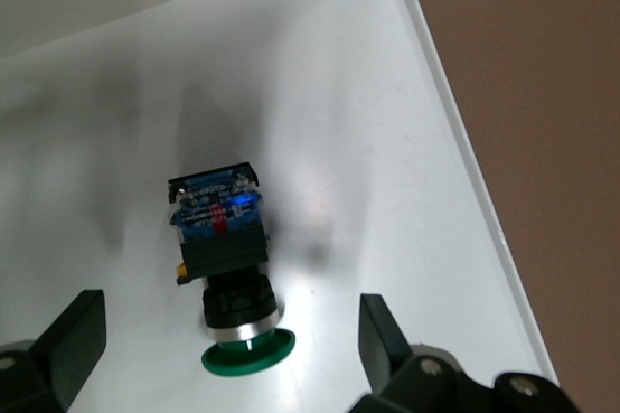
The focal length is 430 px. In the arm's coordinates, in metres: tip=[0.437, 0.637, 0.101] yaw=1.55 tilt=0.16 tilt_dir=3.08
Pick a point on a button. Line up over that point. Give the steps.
Button: at (226, 257)
Going straight down, the gripper lands at: (236, 302)
Error right in the image: about -0.003 m
Error up in the image: about 0.017 m
Image right, in the arm's axes = (cos(yaw), sin(yaw)) = (cos(1.55), sin(1.55)) = (0.021, 1.000)
Image up, in the arm's axes = (-sin(yaw), cos(yaw)) = (-1.000, 0.021)
Move = error right * image right + error up * image up = -0.003 * (0.021, 1.000) + 0.017 * (-1.000, 0.021) = (-0.017, -0.003) m
Goal = tip + move = (0.437, 0.637) + (-0.017, -0.003) = (0.420, 0.634) m
Distance to move = sqrt((-0.017)^2 + (-0.003)^2) = 0.017 m
Lined up before the move (within 0.02 m)? 0.017 < 0.02, so yes
